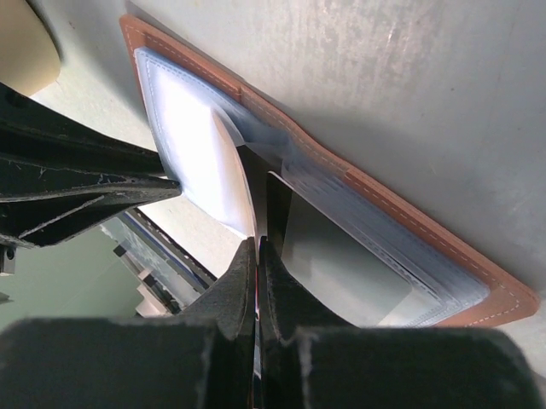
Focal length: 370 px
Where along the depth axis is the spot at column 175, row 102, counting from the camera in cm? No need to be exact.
Around 14 cm
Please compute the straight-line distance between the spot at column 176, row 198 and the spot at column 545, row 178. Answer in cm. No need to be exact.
Around 23 cm
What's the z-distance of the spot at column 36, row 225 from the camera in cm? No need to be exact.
Around 17 cm
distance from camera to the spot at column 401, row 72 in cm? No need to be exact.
Around 8 cm
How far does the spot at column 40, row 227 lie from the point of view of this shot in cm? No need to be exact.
Around 17 cm
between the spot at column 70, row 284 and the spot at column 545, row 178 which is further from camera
The spot at column 70, row 284
